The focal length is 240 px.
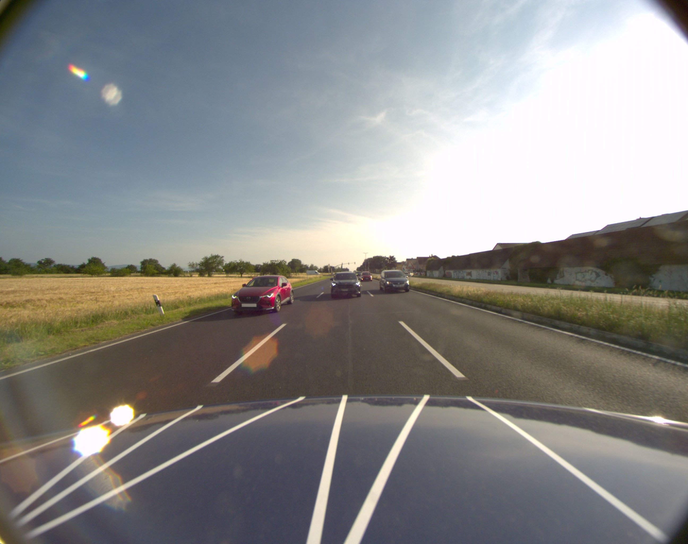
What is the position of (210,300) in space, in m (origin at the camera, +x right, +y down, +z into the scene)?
(-9.39, 1.76, 16.86)

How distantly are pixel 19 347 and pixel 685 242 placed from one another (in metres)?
42.3

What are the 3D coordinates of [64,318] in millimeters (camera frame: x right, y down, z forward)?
(-11225, 1731, 9668)

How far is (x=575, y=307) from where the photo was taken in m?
6.71

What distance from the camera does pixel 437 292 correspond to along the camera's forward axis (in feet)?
49.0

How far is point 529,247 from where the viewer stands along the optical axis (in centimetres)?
4214

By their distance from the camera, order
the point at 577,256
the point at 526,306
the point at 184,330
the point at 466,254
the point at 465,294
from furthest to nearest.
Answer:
1. the point at 466,254
2. the point at 577,256
3. the point at 465,294
4. the point at 526,306
5. the point at 184,330

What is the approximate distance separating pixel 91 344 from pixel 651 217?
224 feet

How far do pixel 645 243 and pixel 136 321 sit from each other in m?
41.8

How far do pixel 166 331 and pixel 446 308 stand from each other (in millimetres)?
10259

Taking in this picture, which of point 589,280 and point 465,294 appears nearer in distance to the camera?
point 465,294

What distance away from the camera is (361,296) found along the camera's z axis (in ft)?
52.9

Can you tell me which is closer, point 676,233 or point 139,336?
point 139,336

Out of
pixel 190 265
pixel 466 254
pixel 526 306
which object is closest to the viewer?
pixel 526 306

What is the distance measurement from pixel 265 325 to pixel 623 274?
115 feet

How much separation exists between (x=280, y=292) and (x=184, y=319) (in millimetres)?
3660

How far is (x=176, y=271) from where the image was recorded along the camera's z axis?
7107 cm

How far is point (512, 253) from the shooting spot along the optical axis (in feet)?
151

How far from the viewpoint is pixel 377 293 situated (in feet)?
59.9

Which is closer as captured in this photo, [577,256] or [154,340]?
[154,340]

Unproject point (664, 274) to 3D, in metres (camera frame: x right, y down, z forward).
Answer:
(28.83, 0.02, 21.84)

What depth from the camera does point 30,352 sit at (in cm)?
583

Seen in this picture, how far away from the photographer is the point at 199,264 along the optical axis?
242 ft
